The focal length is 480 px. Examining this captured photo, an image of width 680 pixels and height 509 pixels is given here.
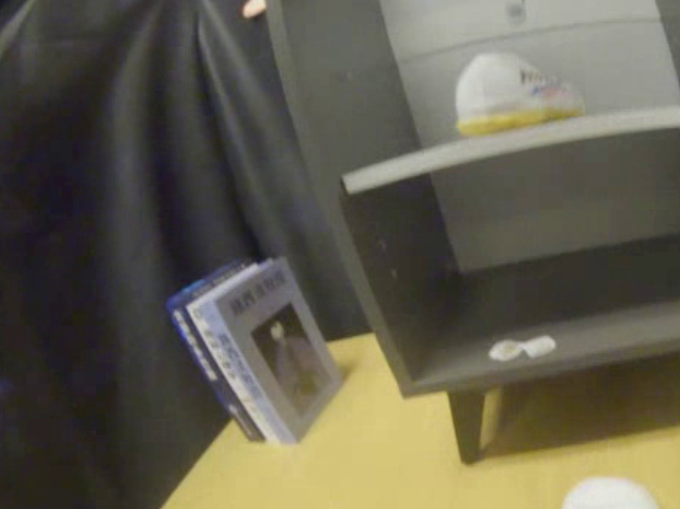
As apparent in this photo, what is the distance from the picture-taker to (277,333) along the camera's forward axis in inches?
25.86

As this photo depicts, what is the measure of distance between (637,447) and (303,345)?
48.2 centimetres

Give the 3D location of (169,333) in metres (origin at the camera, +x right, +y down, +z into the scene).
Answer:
(-0.312, 0.130, 0.809)

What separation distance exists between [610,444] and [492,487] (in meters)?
0.127

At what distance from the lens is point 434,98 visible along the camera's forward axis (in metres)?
0.586

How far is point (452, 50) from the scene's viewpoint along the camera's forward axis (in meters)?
0.560

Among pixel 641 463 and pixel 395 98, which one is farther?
pixel 395 98

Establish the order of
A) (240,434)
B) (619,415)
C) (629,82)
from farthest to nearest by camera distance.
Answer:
(240,434) > (629,82) > (619,415)

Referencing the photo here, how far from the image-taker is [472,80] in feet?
1.080

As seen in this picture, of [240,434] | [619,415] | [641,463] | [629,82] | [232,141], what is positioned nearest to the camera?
[641,463]

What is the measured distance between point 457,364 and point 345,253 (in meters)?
0.147

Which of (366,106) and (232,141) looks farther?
(232,141)

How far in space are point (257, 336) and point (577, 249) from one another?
44.3cm

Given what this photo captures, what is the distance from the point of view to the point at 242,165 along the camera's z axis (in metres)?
0.955

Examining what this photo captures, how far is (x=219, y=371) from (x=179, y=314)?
0.346 feet

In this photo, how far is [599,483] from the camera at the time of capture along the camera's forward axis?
27.1 cm

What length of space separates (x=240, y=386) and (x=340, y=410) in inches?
5.86

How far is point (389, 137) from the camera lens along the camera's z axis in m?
0.499

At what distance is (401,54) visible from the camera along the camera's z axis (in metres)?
0.585

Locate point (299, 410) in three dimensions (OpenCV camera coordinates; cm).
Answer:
(-6.7, 24.2, 64.7)

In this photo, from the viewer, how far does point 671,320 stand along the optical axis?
32.8 cm

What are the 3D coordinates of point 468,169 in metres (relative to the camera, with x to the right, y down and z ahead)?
(0.155, -0.130, 0.604)

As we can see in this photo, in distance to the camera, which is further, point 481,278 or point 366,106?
point 481,278
